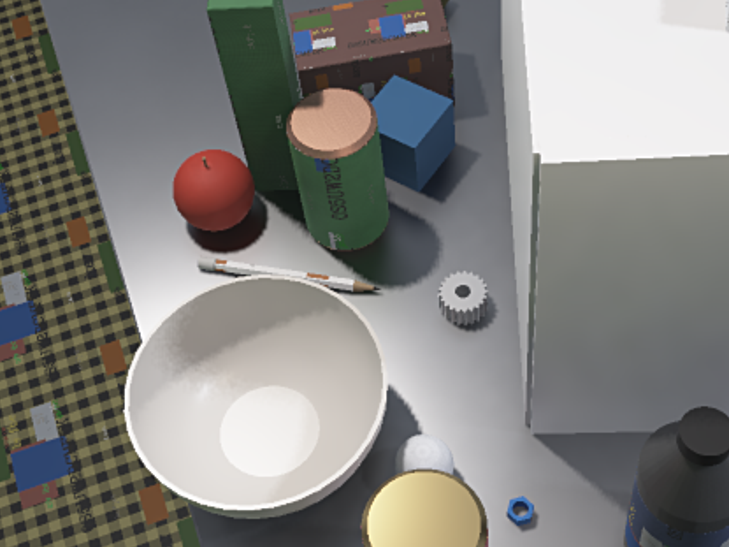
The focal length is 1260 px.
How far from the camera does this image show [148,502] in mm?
1861

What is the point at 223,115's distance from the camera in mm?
1081

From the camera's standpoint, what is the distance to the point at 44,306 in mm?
2074

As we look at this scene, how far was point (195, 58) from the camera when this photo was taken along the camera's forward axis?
112.2cm

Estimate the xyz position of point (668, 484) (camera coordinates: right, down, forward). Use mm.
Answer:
(172, 119, 725)

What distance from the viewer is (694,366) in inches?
31.78

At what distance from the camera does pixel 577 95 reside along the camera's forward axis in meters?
0.664

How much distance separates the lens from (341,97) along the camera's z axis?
36.09 inches

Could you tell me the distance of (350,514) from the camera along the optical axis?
0.867m

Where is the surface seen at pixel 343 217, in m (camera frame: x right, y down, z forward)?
(-0.016, -0.042, 0.949)

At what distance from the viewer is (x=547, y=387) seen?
2.734 ft
